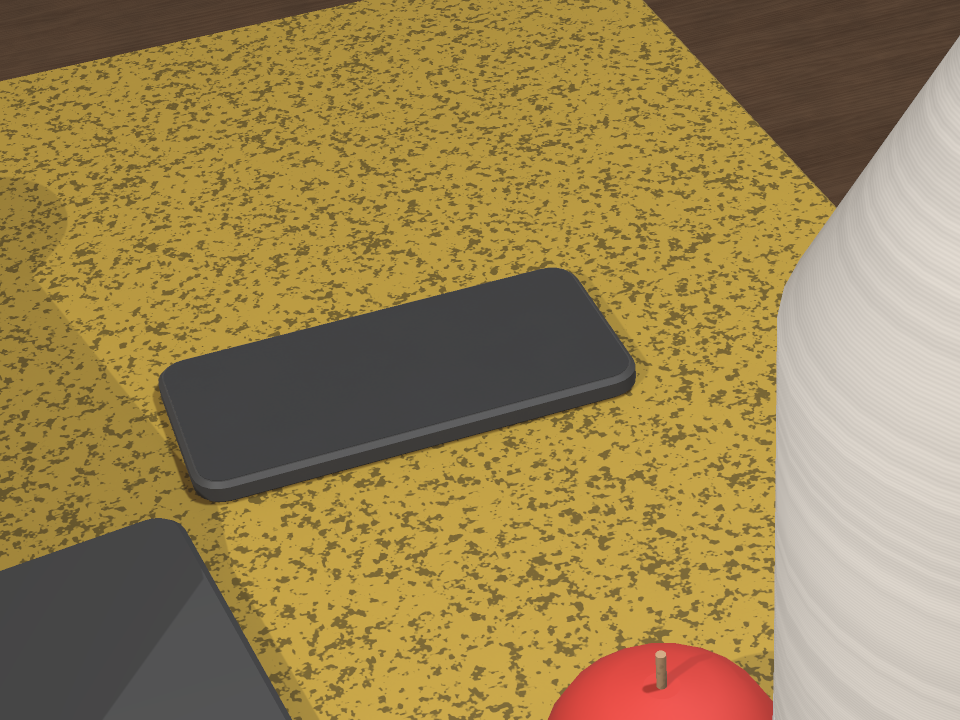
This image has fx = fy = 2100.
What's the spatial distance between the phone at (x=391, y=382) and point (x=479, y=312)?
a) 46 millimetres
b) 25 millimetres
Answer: a
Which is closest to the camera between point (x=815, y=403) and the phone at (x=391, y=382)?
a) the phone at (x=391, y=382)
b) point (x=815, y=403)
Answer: b
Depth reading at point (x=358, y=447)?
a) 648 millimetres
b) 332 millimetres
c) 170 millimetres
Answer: a
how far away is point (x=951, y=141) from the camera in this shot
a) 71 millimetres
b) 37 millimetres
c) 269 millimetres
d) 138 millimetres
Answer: c
